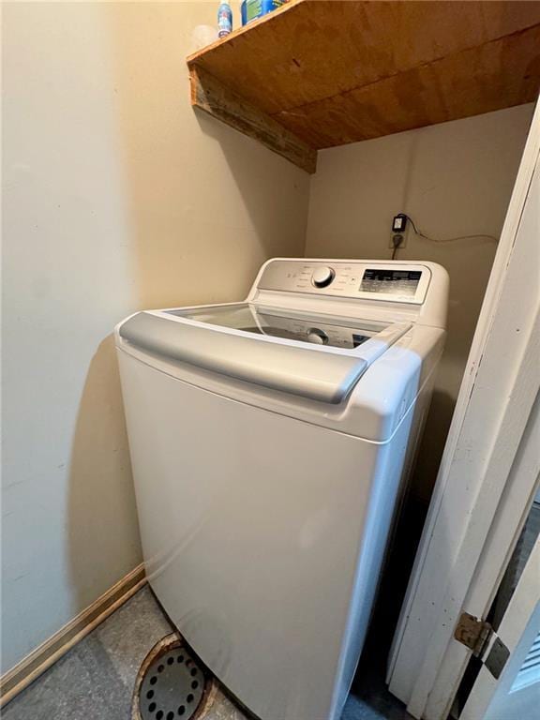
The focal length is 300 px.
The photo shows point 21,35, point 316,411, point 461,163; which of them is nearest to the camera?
point 316,411

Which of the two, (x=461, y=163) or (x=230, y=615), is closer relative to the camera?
(x=230, y=615)

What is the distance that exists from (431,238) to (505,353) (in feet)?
3.04

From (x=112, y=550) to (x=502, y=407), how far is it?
1236 millimetres

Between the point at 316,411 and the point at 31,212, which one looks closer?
the point at 316,411

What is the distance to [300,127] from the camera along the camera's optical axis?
51.1 inches

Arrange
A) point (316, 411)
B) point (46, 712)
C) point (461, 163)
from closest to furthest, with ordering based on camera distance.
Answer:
point (316, 411) < point (46, 712) < point (461, 163)

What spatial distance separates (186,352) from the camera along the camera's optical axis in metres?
0.59

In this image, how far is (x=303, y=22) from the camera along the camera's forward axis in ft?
2.39

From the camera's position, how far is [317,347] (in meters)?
0.55

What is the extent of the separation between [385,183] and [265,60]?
0.71 m

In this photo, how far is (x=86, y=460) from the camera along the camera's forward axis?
0.90 metres

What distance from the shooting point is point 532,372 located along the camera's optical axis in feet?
1.74

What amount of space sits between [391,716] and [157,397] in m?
1.10

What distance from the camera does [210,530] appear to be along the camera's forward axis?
697 millimetres

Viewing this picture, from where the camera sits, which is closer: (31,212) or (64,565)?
(31,212)

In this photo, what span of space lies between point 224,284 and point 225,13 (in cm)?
77

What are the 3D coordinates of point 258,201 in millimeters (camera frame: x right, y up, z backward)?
(-50, 676, -1285)

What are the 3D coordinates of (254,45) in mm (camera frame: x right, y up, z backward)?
(-42, 848, -814)

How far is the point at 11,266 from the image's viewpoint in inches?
26.5

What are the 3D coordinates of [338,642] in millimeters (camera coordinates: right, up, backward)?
(130, -532, -568)

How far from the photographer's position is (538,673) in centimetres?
76

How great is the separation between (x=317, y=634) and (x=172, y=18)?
5.10 ft
